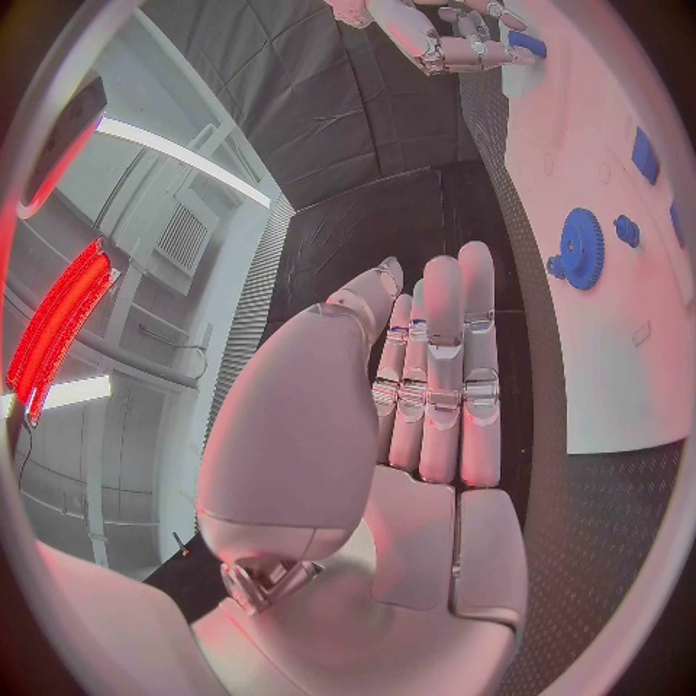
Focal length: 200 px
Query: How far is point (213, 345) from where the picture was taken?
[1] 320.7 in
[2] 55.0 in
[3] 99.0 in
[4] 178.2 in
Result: [2] 55.0 in
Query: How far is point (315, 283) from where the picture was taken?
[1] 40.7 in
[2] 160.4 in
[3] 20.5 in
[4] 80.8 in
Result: [1] 40.7 in
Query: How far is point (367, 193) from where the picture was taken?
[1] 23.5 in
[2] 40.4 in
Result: [2] 40.4 in
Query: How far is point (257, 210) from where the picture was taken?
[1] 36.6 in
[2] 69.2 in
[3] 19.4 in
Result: [2] 69.2 in
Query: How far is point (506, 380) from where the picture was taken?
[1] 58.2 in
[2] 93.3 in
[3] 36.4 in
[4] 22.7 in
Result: [4] 22.7 in
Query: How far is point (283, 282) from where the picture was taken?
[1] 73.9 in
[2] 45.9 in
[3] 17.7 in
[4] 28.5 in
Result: [2] 45.9 in
